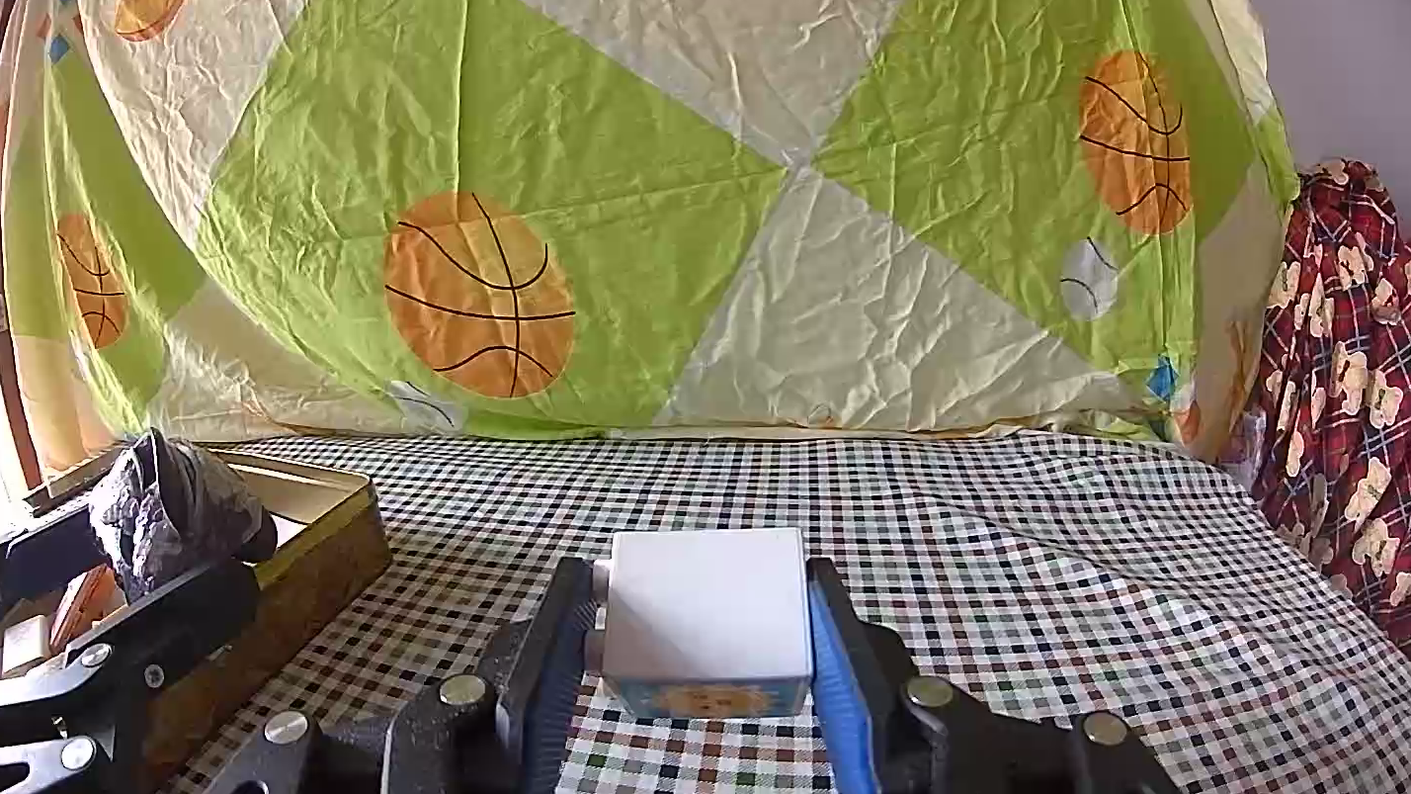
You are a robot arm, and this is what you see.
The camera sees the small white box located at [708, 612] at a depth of 10.6 centimetres.
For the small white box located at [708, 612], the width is 3.7 centimetres.
